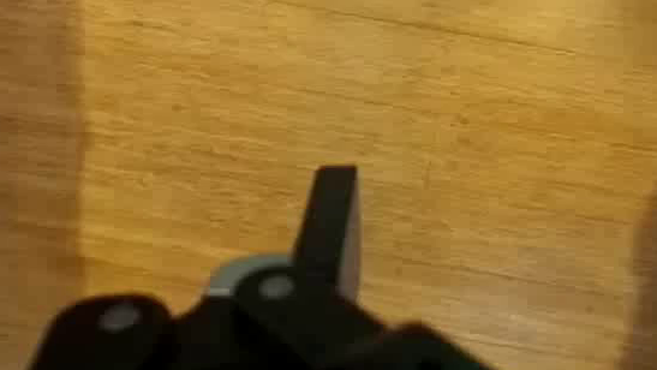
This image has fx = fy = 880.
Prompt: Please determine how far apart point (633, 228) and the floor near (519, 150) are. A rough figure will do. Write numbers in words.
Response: Twenty-four centimetres.

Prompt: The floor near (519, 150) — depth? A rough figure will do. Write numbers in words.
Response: One hundred forty-two centimetres.

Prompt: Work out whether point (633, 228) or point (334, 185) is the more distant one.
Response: Point (633, 228).

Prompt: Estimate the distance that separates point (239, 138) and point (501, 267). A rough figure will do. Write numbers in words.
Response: Fifty centimetres.

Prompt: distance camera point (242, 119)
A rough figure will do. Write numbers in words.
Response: One hundred forty-seven centimetres.

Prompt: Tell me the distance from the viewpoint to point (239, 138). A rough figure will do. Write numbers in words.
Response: One hundred forty-nine centimetres.

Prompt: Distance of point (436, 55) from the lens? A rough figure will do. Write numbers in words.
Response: One hundred thirty-seven centimetres.

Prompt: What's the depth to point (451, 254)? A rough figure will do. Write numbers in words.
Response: One hundred fifty-one centimetres.

